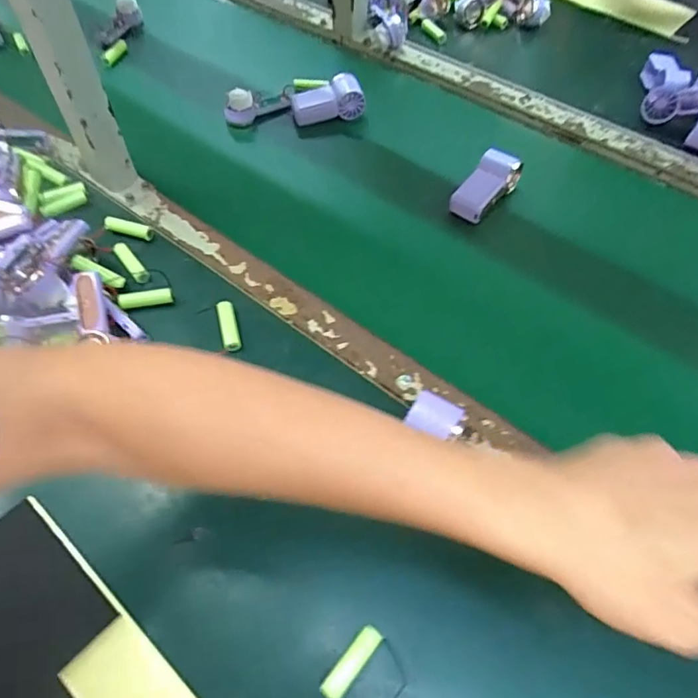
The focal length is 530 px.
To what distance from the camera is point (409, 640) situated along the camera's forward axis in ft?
1.216

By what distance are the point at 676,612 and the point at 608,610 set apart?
0.027 metres

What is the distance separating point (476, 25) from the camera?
813mm

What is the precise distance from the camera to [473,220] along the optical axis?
60.3cm

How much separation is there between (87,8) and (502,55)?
786mm

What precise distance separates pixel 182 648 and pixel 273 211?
19.82 inches

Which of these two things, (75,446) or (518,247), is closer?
(75,446)

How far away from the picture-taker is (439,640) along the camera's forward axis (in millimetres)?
370

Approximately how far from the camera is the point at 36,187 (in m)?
0.602

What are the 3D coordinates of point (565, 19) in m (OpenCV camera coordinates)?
(0.323, -0.493, 0.809)

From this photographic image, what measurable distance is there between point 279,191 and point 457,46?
410 mm

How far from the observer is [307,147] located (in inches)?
27.81

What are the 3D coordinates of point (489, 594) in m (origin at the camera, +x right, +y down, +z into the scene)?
(0.101, 0.178, 0.383)

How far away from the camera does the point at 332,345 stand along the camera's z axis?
50.3 cm

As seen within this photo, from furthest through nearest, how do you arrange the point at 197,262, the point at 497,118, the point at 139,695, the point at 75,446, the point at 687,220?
the point at 497,118 → the point at 687,220 → the point at 197,262 → the point at 139,695 → the point at 75,446

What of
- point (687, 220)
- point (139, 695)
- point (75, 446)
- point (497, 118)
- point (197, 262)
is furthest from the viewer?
point (497, 118)

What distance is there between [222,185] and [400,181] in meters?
0.239

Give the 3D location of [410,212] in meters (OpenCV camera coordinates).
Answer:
(0.072, -0.162, 0.629)

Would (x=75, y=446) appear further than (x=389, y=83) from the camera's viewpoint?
No

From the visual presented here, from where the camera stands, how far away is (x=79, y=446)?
0.259 m

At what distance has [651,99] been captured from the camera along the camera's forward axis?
68.8 centimetres

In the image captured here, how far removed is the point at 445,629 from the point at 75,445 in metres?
0.280

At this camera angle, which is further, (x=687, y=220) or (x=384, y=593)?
(x=687, y=220)
